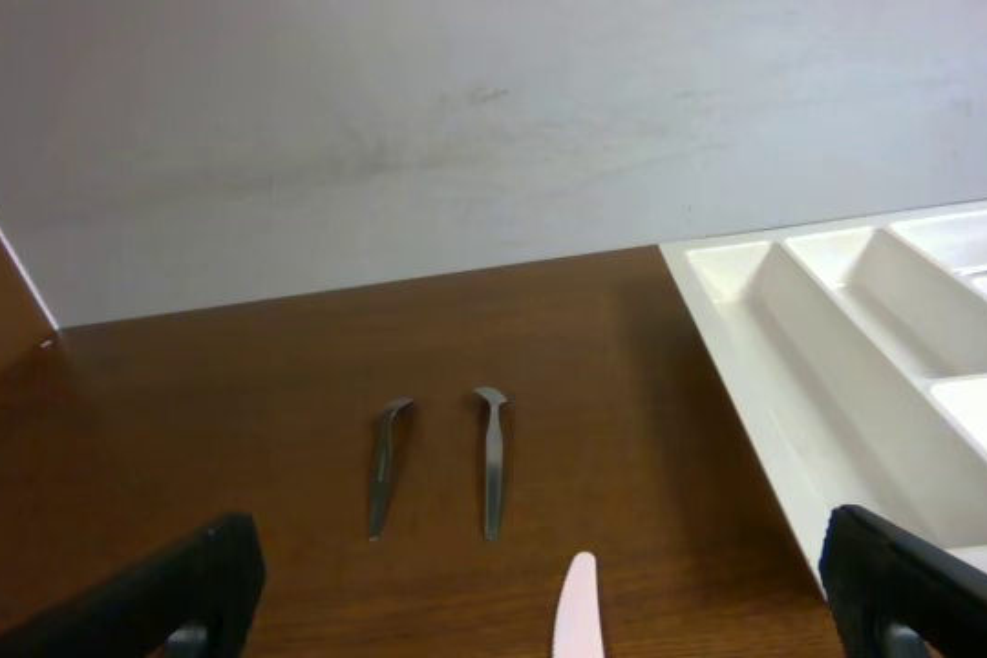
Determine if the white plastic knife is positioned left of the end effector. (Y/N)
N
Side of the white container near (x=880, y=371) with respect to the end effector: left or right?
Right.
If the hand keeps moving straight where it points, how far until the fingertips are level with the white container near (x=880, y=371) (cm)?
The white container near (x=880, y=371): 21.6 centimeters.
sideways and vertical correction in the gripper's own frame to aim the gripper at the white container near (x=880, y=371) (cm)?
Go 18.6 centimeters to the right and 9.4 centimeters down.
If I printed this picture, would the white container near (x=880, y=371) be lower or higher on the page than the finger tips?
In the picture, the white container near (x=880, y=371) appears higher than the finger tips.
